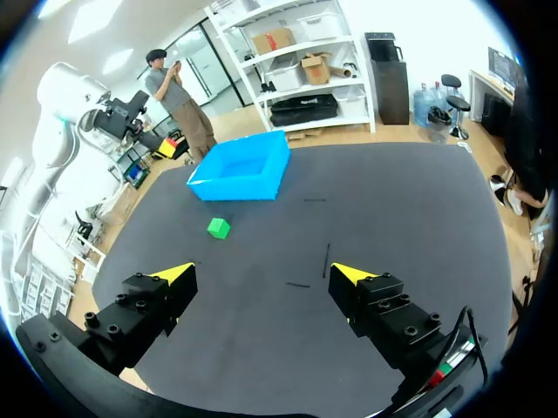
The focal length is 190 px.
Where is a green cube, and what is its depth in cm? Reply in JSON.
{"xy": [219, 228], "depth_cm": 35.3}
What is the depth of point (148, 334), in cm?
4.7
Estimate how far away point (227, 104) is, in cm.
341.4
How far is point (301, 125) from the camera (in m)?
1.76
